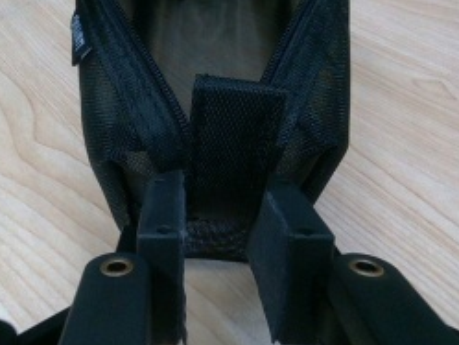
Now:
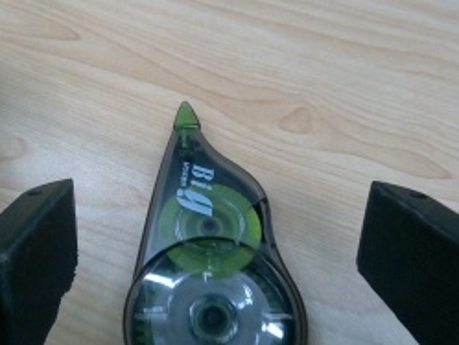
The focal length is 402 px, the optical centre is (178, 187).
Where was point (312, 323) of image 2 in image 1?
out of view
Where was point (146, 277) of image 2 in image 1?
out of view
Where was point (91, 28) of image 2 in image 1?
out of view
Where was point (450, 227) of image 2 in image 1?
on the gripper
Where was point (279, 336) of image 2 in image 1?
out of view
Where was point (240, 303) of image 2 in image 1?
out of view
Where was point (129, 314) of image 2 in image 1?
out of view
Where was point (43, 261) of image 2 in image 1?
on the gripper
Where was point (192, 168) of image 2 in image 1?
out of view
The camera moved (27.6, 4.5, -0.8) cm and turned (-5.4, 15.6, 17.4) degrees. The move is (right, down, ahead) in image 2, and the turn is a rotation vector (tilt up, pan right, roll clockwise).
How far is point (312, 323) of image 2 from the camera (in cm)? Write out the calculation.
In image 1: out of view, so can't triangulate
Depth ~ 11.9 cm
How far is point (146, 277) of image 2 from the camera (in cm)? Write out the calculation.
In image 1: out of view, so can't triangulate
Depth ~ 11.4 cm
